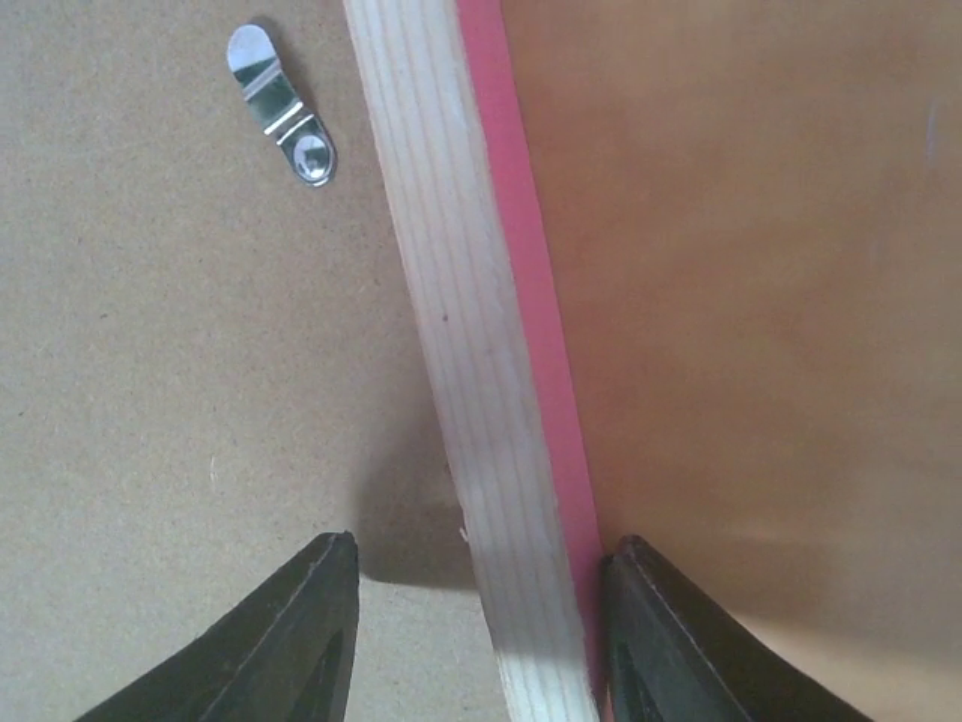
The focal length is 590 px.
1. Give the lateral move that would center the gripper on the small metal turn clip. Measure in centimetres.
3 centimeters left, approximately.
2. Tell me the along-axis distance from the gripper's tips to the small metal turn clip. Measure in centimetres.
About 3 centimeters, forward only.
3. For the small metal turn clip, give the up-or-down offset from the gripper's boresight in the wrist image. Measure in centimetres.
7 centimeters up relative to the gripper axis.
